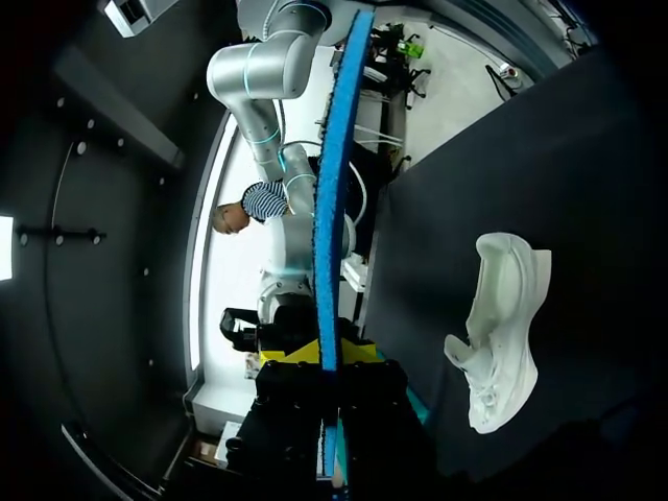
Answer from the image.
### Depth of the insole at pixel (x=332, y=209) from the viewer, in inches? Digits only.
2.3

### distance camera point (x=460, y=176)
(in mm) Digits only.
422

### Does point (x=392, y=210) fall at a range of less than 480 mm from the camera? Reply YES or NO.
NO

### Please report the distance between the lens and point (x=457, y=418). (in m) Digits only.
0.280

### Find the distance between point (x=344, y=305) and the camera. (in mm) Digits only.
3263

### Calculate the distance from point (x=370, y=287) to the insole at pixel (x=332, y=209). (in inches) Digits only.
36.5

